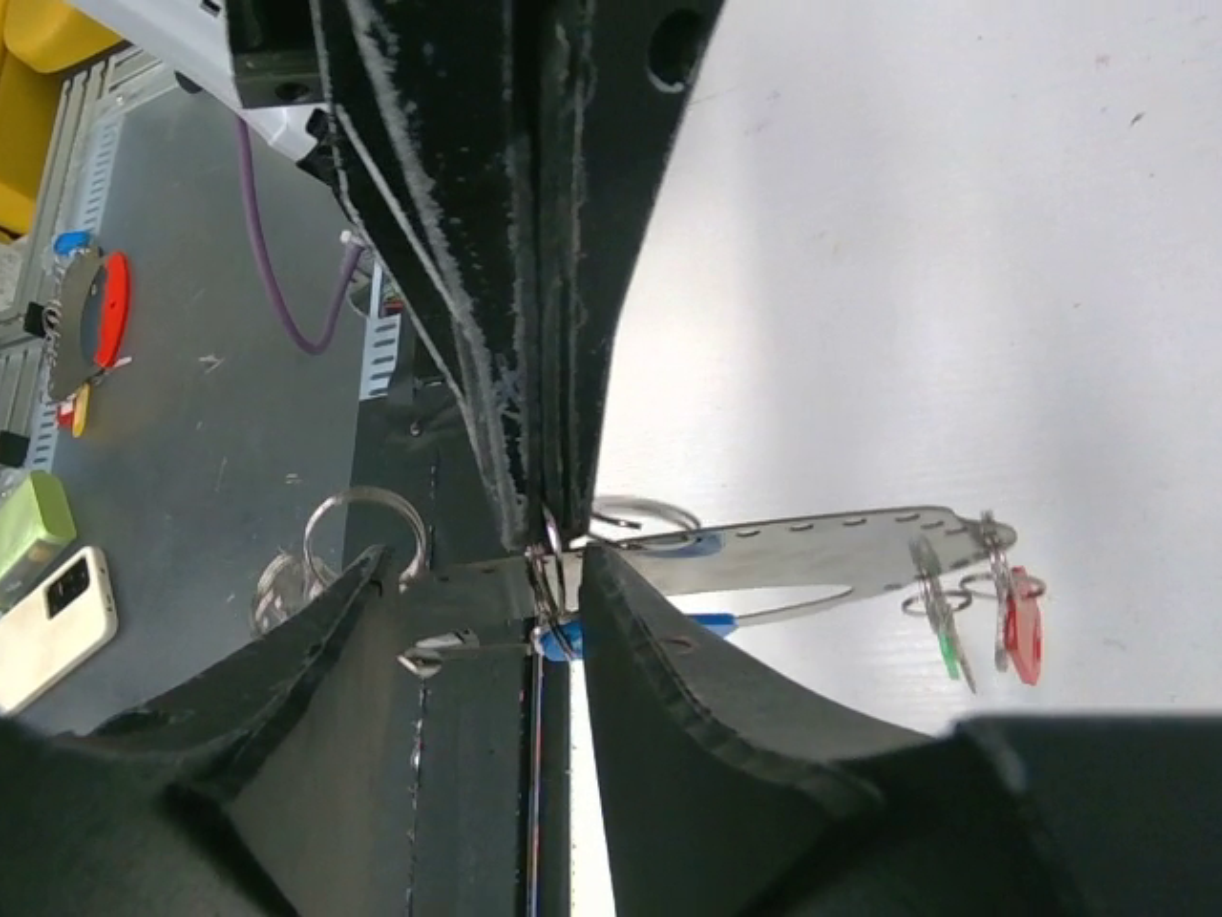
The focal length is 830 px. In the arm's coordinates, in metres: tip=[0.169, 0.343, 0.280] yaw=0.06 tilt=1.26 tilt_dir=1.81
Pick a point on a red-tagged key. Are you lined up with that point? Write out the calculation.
Red-tagged key: pixel (1026, 639)
Going straight down, the gripper lands at: (522, 577)
Error right in the picture ≈ 0.095 m
Error up in the picture ≈ 0.008 m (measured parallel to the ground, though from here the point appears below the landing spot)
Picture right, in the arm's axes = (cos(yaw), sin(yaw)) = (cos(0.06), sin(0.06)) = (0.998, 0.060)
Picture up, in the arm's axes = (-sin(yaw), cos(yaw)) = (-0.060, 0.998)
Move = error right * picture right + error up * picture up = 0.095 * (0.998, 0.060) + 0.008 * (-0.060, 0.998) = (0.094, 0.014) m
Goal = tip + move = (0.169, 0.343) + (0.094, 0.014) = (0.263, 0.357) m
Distance to move = sqrt(0.094^2 + 0.014^2) = 0.095 m
Lined up (within 0.02 m)? 0.095 >= 0.02, so no
